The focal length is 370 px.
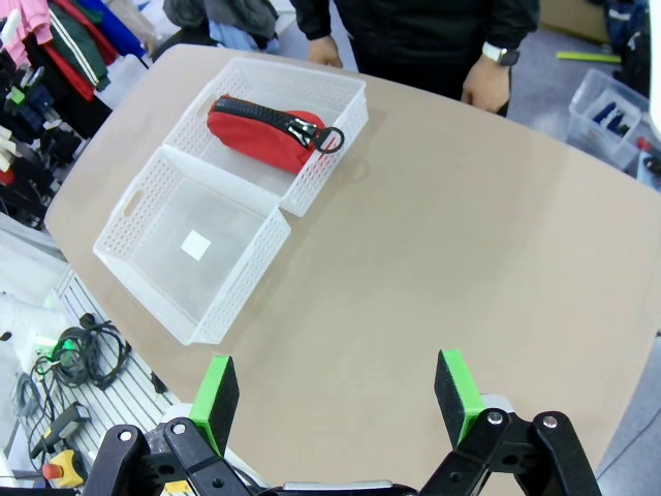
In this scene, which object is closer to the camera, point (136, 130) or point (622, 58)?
point (136, 130)

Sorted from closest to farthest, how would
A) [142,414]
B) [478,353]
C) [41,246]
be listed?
[478,353]
[142,414]
[41,246]

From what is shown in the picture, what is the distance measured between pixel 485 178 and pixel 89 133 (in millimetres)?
2013

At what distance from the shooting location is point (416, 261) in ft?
1.503

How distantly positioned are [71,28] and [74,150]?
165.3 cm

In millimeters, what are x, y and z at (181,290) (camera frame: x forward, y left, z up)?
(551, 232, -56)

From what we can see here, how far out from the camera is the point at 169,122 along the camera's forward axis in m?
0.721

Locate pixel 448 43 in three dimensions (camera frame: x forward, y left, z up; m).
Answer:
(0.556, -0.203, 0.363)

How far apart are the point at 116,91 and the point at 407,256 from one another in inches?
124.33

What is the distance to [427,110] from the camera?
53.4cm

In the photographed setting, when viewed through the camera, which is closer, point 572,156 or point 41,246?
point 572,156

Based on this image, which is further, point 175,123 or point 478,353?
point 175,123

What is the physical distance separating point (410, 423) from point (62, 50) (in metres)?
1.983

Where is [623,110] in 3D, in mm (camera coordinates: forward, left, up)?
(1251, -1339, 662)

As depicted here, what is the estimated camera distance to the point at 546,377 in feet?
1.183

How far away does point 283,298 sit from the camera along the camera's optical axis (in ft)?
1.623

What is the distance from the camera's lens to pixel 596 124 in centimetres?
121.7

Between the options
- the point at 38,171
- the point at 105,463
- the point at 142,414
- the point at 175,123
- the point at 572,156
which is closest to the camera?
the point at 105,463

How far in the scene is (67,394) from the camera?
2.348 ft

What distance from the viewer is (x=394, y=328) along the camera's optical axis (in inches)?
17.23

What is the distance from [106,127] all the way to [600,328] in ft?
3.589

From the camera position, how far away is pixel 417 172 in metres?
0.501

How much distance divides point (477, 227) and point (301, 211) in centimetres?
23.8
